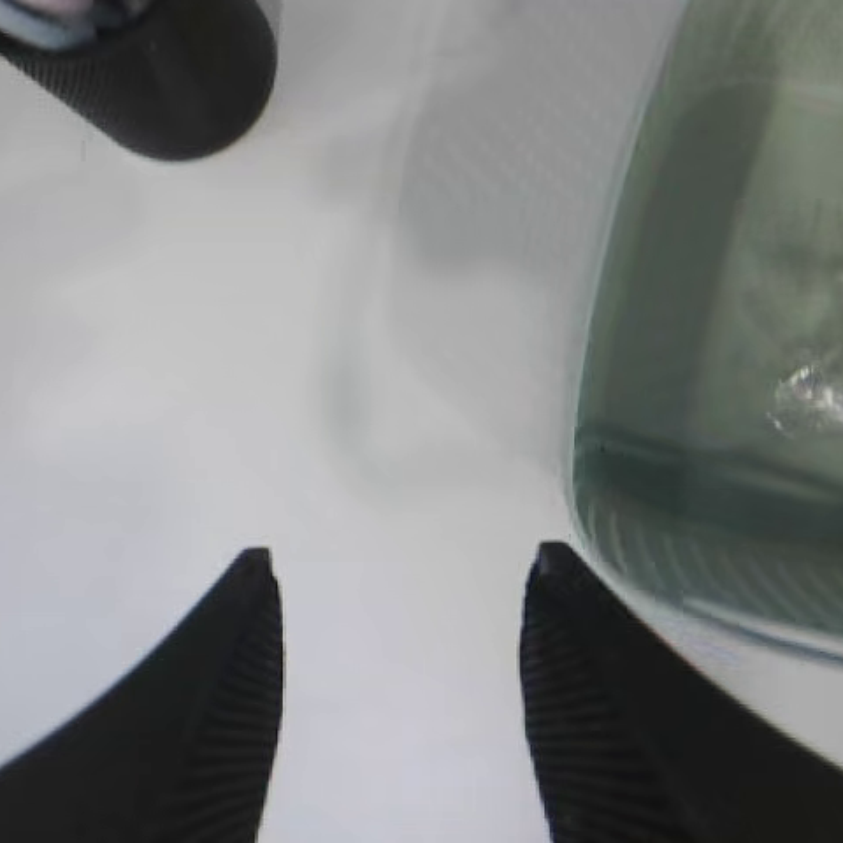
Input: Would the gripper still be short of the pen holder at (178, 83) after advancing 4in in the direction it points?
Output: Yes.
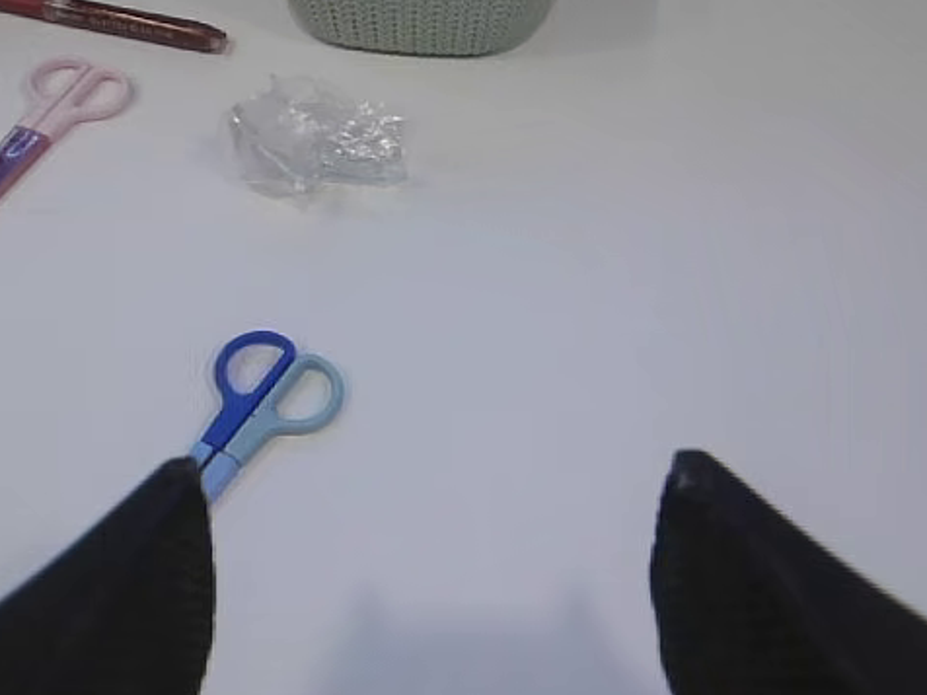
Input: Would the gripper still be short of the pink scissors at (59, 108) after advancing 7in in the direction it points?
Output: Yes.
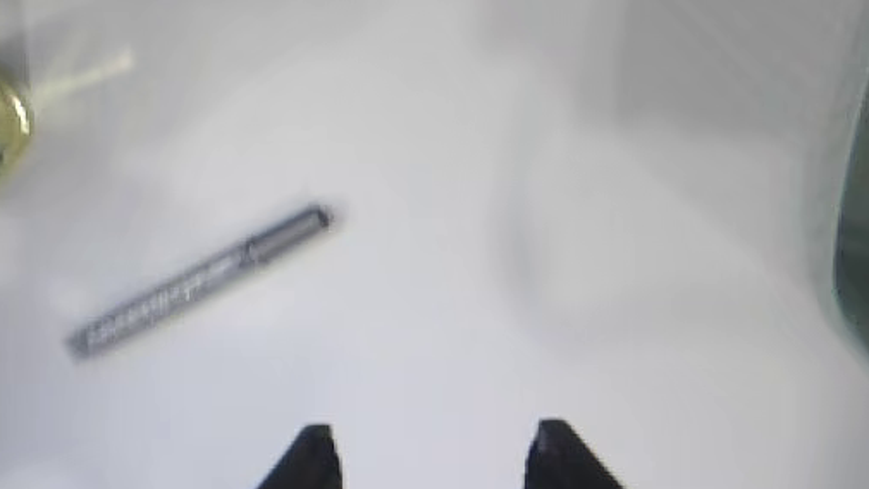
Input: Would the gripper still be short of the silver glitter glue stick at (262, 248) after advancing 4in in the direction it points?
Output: Yes.
